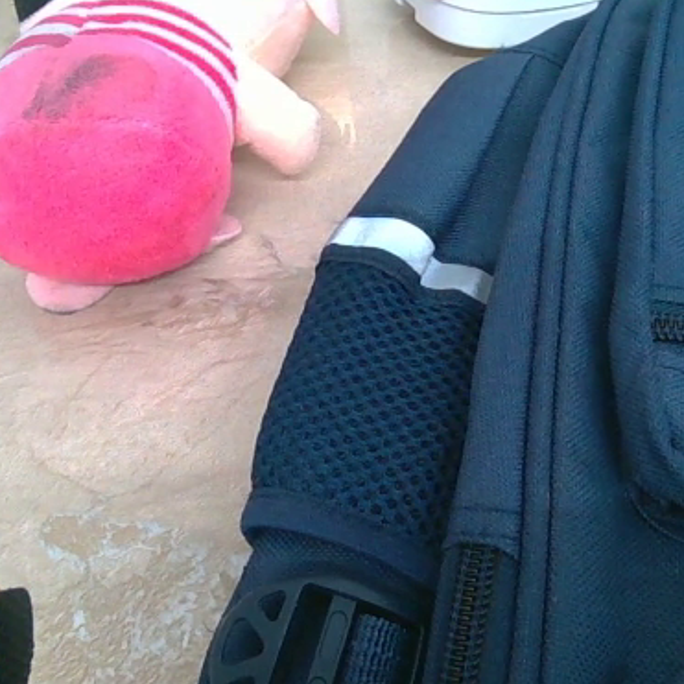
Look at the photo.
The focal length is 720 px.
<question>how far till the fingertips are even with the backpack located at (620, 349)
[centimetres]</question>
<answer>approximately 4.9 cm</answer>
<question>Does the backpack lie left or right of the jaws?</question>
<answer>right</answer>
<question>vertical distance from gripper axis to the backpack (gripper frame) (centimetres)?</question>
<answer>up 1.4 cm</answer>
